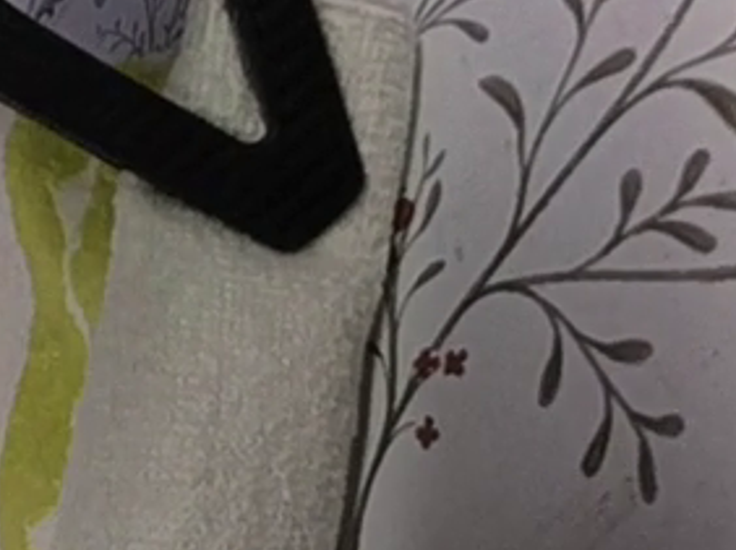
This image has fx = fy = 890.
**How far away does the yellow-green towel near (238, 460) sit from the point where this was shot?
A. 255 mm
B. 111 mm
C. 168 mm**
B

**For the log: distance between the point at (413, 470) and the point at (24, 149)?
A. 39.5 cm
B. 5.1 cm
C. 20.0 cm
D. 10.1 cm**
D

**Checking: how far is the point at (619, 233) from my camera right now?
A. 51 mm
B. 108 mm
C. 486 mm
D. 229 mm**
B

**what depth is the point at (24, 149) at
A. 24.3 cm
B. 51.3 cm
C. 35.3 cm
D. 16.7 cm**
D

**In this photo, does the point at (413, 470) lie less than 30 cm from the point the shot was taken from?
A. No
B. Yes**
B

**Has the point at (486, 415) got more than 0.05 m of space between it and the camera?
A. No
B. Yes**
B

